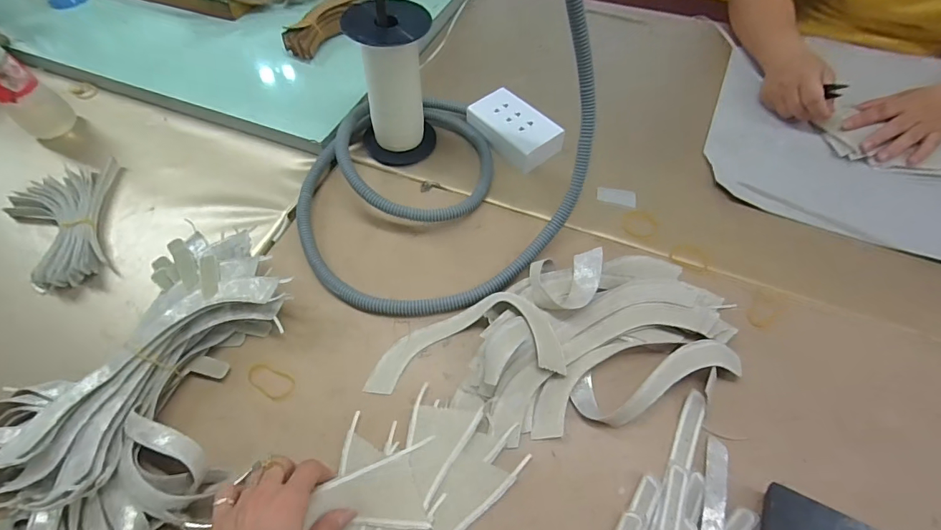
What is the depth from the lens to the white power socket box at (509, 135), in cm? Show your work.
Edge pixels: (475, 102), (551, 156)
Real size parallel to the image plane ≈ 13.0 cm
Size in the image = √((551 − 475)² + (156 − 102)²) = 93 px
Focal length ≈ 440 px
Depth = focal length × real size ÷ size in the image = 440 × 13.0 ÷ 93 = 61.5 cm
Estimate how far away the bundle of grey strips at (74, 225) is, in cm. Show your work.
Edge pixels: (5, 213), (121, 168)
Real size parallel to the image plane ≈ 15.5 cm
Size in the image = √((121 − 5)² + (213 − 168)²) = 124 px
Depth = focal length × real size ÷ size in the image = 440 × 15.5 ÷ 124 = 55.0 cm
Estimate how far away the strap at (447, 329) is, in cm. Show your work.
Edge pixels: (363, 386), (565, 362)
Real size parallel to the image plane ≈ 20.4 cm
Size in the image = √((565 − 363)² + (386 − 362)²) = 203 px
Depth = focal length × real size ÷ size in the image = 440 × 20.4 ÷ 203 = 44.2 cm
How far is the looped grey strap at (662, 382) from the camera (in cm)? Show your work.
Edge pixels: (577, 410), (737, 354)
Real size parallel to the image plane ≈ 16.0 cm
Size in the image = √((737 − 577)² + (410 − 354)²) = 170 px
Depth = focal length × real size ÷ size in the image = 440 × 16.0 ÷ 170 = 41.4 cm
